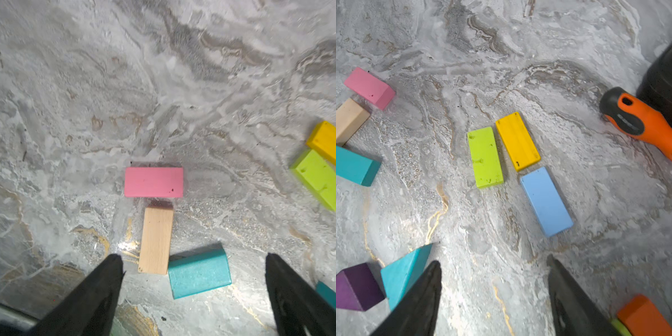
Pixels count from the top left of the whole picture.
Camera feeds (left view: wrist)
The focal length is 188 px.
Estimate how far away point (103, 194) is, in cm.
21.0
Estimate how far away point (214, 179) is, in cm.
21.6
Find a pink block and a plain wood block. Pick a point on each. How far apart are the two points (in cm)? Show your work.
Pink block: pixel (153, 182), depth ≈ 19.9 cm
Plain wood block: pixel (156, 240), depth ≈ 19.3 cm
Gap in the image plane ≈ 5.5 cm
Depth gap = 19.9 - 19.3 = 0.6 cm
Total distance = √(gap in the image plane² + depth gap²) = √(5.5² + 0.6²) = 5.5 cm
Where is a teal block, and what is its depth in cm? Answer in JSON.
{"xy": [199, 275], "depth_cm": 19.4}
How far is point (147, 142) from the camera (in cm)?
21.7
